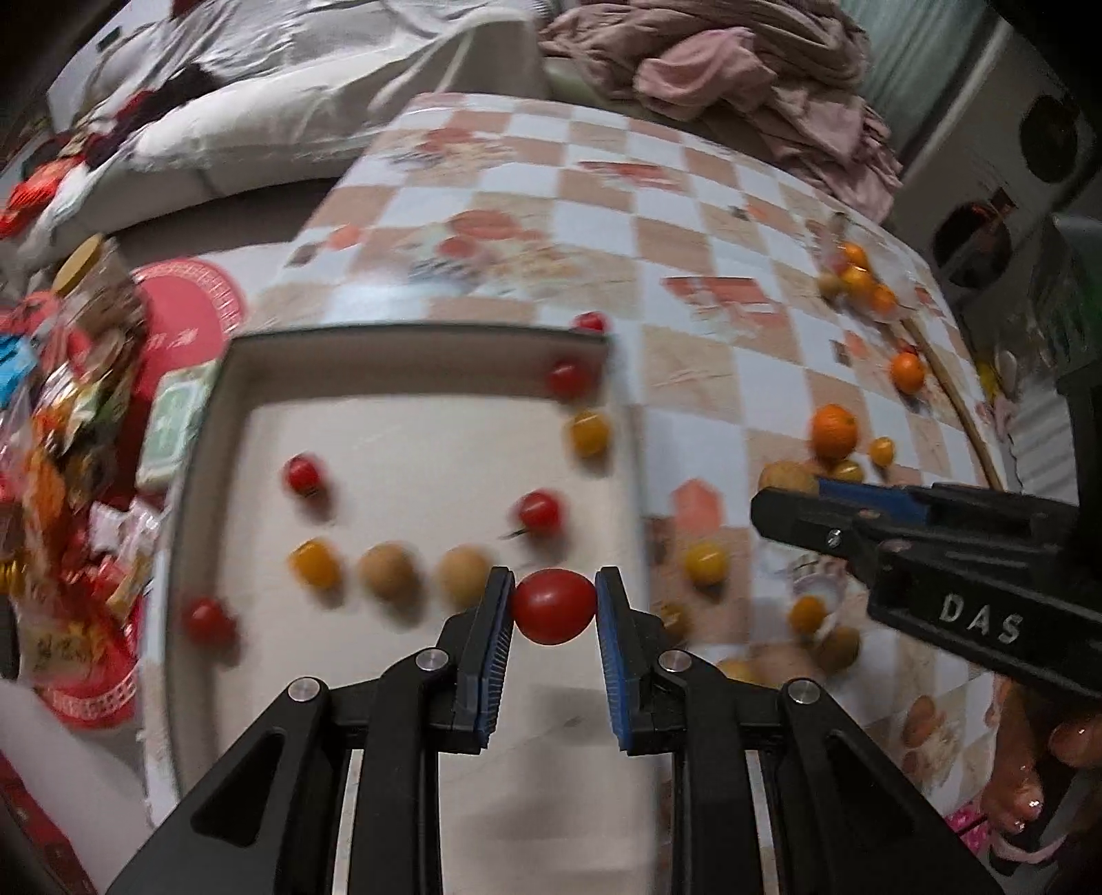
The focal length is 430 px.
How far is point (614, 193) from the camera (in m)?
0.310
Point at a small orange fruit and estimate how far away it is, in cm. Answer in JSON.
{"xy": [832, 424], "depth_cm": 22.2}
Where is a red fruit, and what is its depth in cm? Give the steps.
Position in the image: (541, 514)
Endpoints: (514, 513), (564, 513)
Size in the image = 564 - 514 = 50 px
Actual size ≈ 2.1 cm
Depth = focal length × actual size / size in the image = 430 × 2.1 / 50 = 18.1 cm
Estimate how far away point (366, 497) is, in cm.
18.5
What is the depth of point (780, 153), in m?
0.616
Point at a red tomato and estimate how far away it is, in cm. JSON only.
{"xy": [552, 601], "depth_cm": 10.8}
